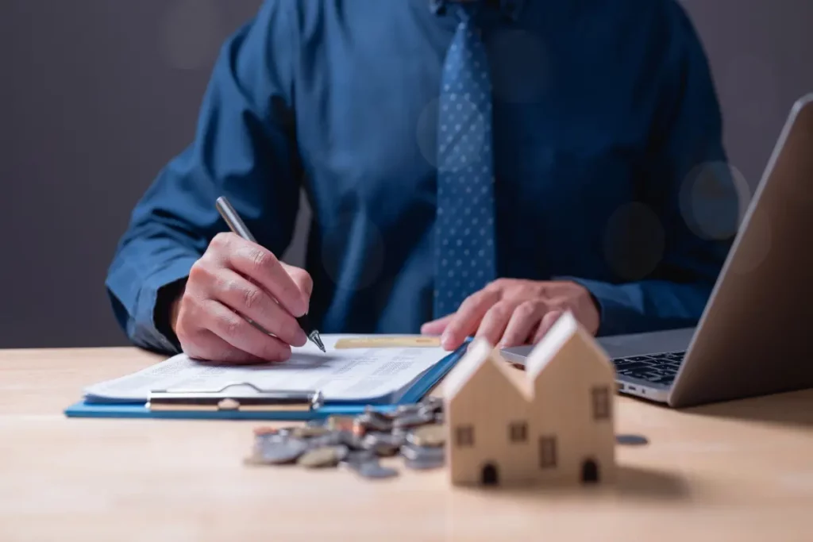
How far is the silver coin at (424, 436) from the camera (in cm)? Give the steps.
Edge pixels: (406, 435), (446, 435)
Physical size: about 2.7 cm
Apparent size = 446 - 406 = 40 px
Focal length: about 770 px
Depth = focal length * physical size / apparent size = 770 * 2.7 / 40 = 52.0 cm
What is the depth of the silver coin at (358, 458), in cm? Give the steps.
Edge pixels: (344, 460), (373, 454)
Physical size: about 2.0 cm
Apparent size = sqrt((373 - 344)^2 + (460 - 454)^2) = 30 px
Depth = focal length * physical size / apparent size = 770 * 2.0 / 30 = 51.3 cm
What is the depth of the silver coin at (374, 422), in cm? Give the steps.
Edge pixels: (357, 419), (392, 419)
Physical size: about 2.6 cm
Apparent size = 392 - 357 = 35 px
Depth = focal length * physical size / apparent size = 770 * 2.6 / 35 = 57.2 cm
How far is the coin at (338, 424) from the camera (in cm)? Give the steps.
Edge pixels: (327, 421), (353, 423)
Physical size: about 1.9 cm
Apparent size = sqrt((353 - 327)^2 + (423 - 421)^2) = 26 px
Depth = focal length * physical size / apparent size = 770 * 1.9 / 26 = 56.3 cm
